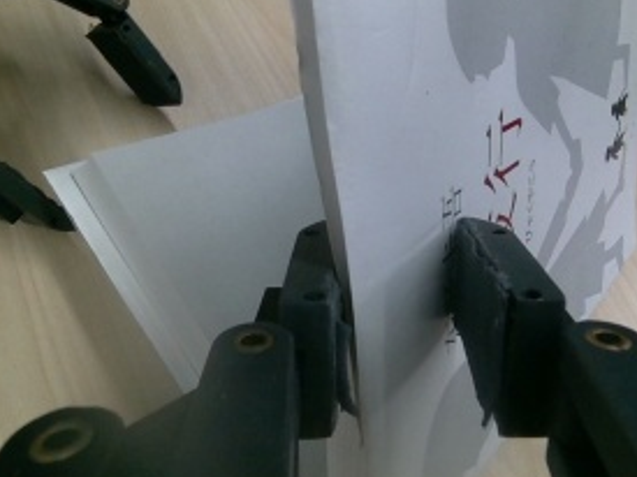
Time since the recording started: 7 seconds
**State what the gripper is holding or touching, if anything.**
The gripper is holding a white book or booklet with grey shapes and red and black writing on it.

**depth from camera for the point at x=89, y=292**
Somewhere near 208 millimetres.

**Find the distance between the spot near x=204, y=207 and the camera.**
Estimated at 233 millimetres.

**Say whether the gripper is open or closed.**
Partly open, closed around an object.

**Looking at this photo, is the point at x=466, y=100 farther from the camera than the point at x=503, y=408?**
yes

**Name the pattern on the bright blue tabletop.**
The tabletop is light wood, not blue.

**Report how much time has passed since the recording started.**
7 seconds have passed since the recording started.

